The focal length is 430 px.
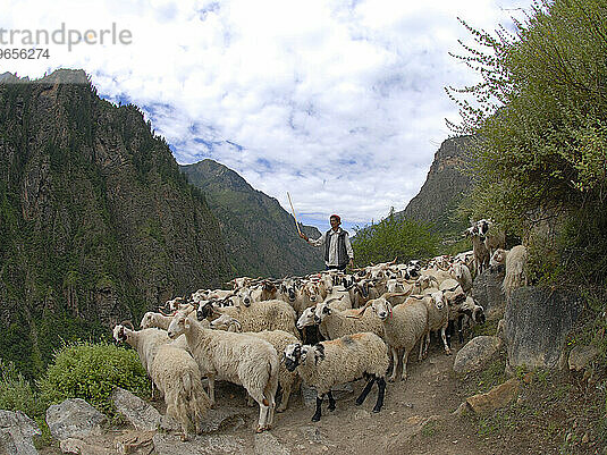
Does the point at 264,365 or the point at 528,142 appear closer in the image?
the point at 528,142

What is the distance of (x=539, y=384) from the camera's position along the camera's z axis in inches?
205

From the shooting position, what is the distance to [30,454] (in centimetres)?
563

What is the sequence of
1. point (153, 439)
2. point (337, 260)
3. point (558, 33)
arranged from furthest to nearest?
point (337, 260)
point (153, 439)
point (558, 33)

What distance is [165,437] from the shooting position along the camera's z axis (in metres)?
5.86

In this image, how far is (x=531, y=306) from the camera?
234 inches

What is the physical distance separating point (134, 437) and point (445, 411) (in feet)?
14.2

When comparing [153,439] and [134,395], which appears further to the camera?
[134,395]

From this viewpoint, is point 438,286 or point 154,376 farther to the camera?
point 438,286

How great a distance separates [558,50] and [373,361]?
189 inches

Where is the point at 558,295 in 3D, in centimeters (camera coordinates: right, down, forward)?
(337, 90, 564)

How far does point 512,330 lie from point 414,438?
2.10 m

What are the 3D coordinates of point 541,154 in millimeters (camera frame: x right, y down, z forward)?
(2659, -810, 4772)

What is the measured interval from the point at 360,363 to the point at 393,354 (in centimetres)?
136

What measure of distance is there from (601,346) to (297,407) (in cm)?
430

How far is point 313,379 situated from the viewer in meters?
6.48

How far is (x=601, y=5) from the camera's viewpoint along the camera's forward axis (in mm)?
4529

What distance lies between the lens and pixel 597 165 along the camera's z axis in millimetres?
4048

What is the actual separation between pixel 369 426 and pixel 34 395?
565cm

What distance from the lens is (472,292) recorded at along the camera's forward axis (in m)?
10.6

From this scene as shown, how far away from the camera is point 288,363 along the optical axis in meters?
6.15

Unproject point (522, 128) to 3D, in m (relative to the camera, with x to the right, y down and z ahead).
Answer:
(2.57, -1.16, 5.02)

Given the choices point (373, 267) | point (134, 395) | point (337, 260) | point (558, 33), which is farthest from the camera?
point (373, 267)
